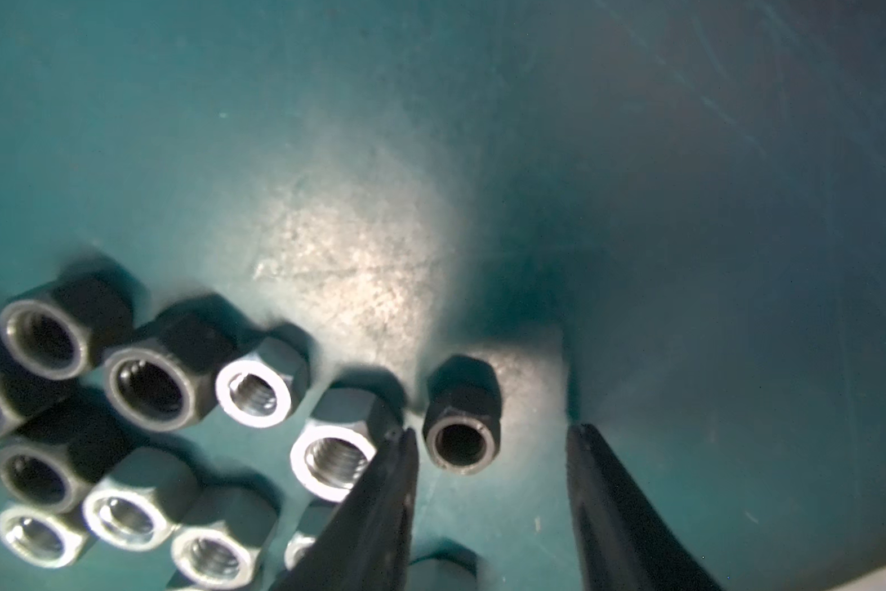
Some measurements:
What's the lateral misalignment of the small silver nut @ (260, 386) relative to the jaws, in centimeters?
Left: 6.3 cm.
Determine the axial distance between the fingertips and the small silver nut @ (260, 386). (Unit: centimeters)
Roughly 1.2 cm.
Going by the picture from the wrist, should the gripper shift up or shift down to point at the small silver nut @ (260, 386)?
Up.
